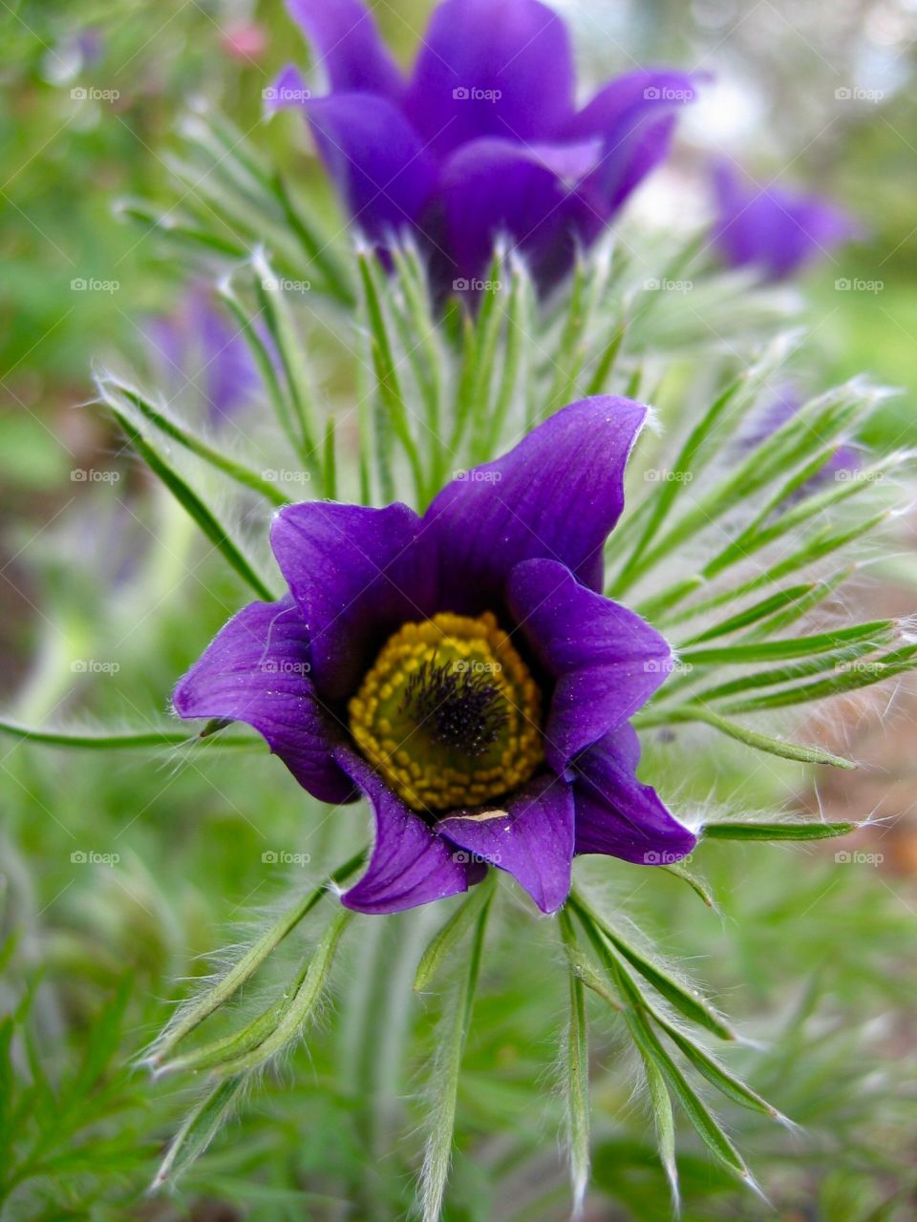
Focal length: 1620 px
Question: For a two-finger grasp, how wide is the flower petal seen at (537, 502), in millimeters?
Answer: approx. 15 mm

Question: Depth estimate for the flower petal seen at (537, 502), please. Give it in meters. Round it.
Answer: approx. 0.15 m

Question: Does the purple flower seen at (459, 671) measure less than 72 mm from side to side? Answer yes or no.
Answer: yes

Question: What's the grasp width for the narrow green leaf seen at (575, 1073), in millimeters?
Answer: approx. 2 mm

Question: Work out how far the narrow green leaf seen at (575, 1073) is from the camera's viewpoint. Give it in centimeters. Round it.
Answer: approx. 15 cm

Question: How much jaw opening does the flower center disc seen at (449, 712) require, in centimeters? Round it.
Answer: approx. 2 cm

